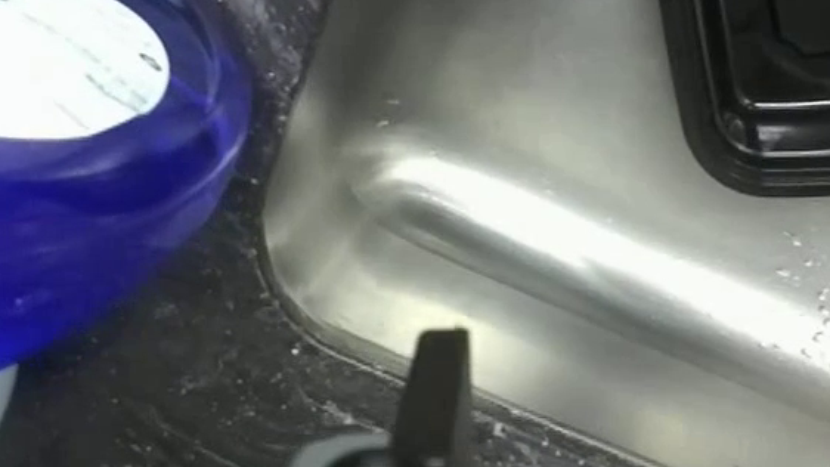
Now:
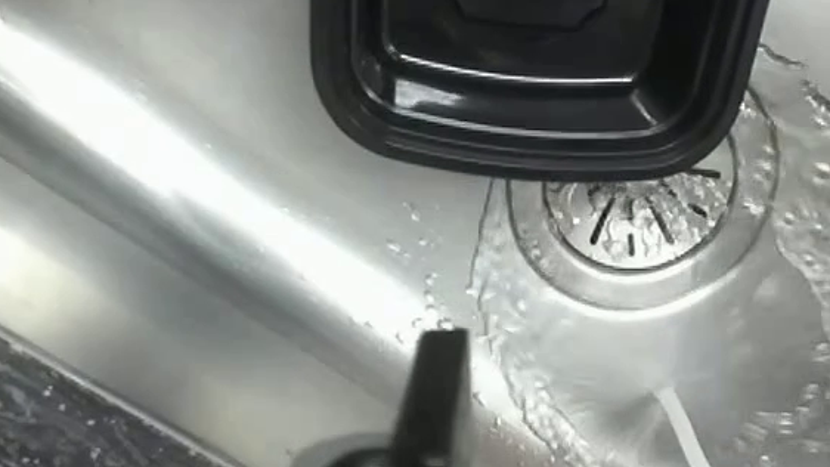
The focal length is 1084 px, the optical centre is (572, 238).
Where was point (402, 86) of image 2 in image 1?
[763, 132]
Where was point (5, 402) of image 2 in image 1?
[516, 456]
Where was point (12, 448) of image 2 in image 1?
out of view
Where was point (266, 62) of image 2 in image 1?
[643, 139]
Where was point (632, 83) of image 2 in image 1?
out of view
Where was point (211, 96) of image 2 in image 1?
[605, 178]
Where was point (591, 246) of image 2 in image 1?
out of view
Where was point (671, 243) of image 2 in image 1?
out of view
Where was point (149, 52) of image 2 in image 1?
[551, 154]
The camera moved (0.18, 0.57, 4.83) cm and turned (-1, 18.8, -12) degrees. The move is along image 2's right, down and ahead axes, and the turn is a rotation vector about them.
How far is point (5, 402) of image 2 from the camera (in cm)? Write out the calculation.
In image 1: (516, 456)
Lens distortion: small
Corrected for the turn = (516, 456) rotated by (1, -18.8, 12) degrees = (95, 396)
Parallax in x = 95 - 5 = 90 px
Pixels from centre = 95 - 572 = -477 px
Depth = (focal length * move right - pixels from centre * move ahead) / parallax = (1084 * 0.18 - (-477) * 4.83) / 90 = (195.12 - (-2303.91)) / 90 = 2499.03 / 90 = 27.8 cm
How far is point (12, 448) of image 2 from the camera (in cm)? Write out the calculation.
In image 1: out of view, so can't triangulate
Depth: about 28.2 cm
